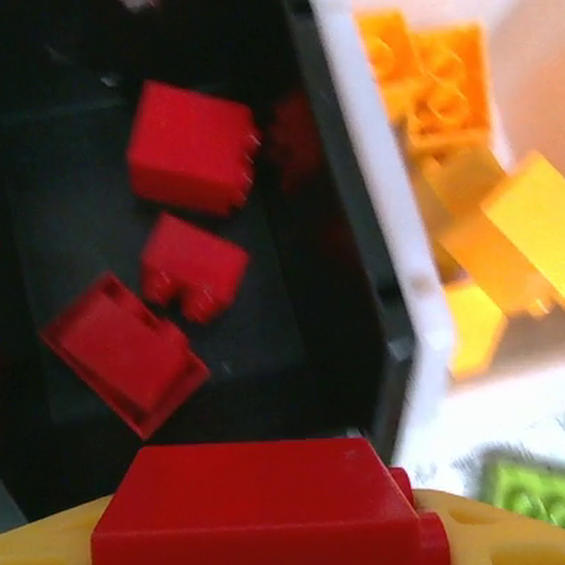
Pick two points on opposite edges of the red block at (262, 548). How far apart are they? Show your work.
Real size: about 4.3 cm
Edge pixels: (92, 548), (447, 548)
Size in the image = 447 - 92 = 355 px
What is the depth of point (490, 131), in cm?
22.0
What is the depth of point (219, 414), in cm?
21.5
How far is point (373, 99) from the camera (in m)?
0.164
